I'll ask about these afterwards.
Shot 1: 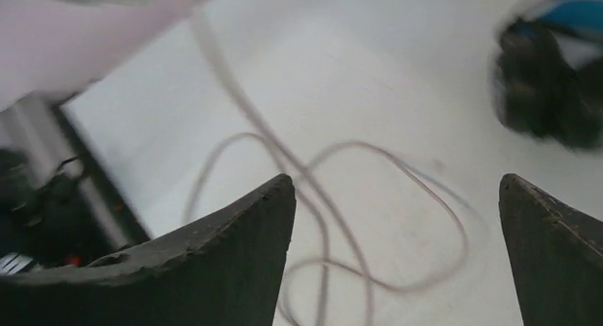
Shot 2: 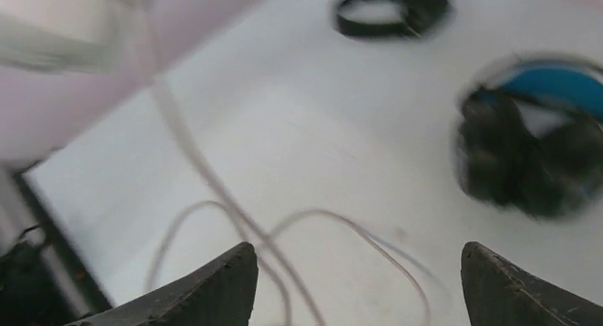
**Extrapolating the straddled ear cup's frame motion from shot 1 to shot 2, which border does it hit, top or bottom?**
bottom

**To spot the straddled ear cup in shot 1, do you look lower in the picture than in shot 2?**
no

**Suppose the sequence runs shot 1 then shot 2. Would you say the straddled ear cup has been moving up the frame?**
no

